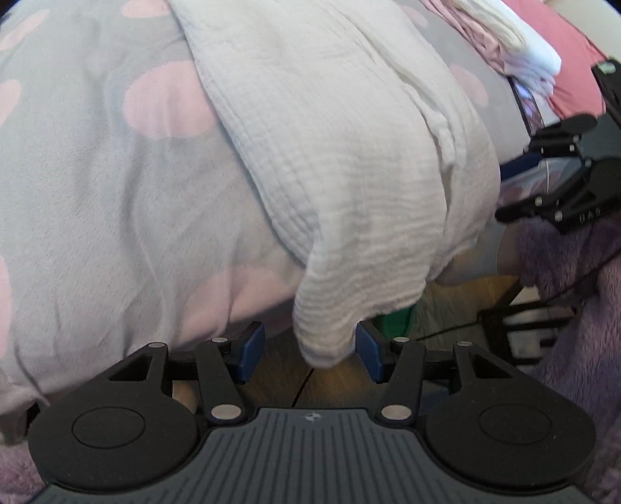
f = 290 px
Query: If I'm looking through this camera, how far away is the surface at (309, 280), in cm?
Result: 13.6 centimetres
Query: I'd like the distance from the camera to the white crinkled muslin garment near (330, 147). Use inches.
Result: 5.1 inches
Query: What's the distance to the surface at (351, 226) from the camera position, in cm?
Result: 13.7 centimetres
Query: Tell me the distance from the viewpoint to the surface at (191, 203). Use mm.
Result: 137 millimetres
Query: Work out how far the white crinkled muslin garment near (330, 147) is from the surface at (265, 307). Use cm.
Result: 8.8 centimetres
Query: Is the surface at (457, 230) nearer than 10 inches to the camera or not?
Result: yes
